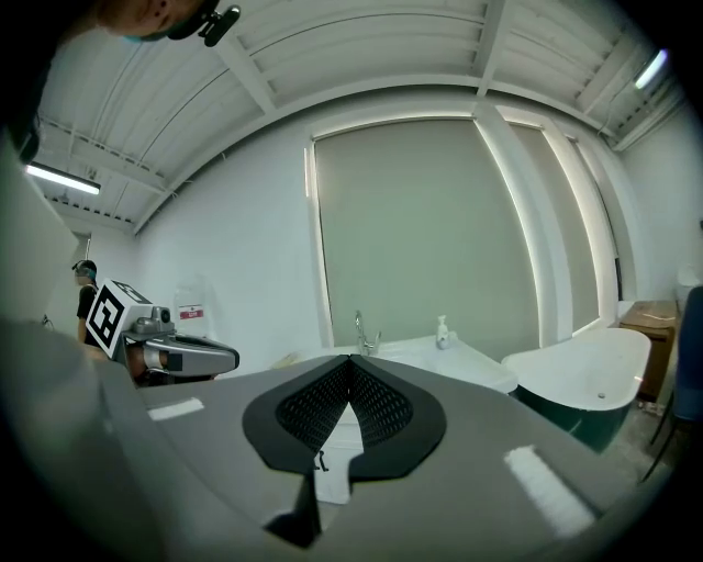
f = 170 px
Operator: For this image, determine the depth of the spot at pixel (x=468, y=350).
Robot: about 63.7cm
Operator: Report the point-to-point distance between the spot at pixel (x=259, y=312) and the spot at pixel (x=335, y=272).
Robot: about 60.0cm
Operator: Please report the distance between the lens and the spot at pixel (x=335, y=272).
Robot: about 114.2cm
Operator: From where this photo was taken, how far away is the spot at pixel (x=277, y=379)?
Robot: about 6.7cm
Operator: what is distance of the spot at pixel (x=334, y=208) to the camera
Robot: about 119.0cm
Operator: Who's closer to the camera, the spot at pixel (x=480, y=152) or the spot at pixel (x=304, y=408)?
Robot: the spot at pixel (x=304, y=408)
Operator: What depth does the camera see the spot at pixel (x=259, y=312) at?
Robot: about 105.5cm
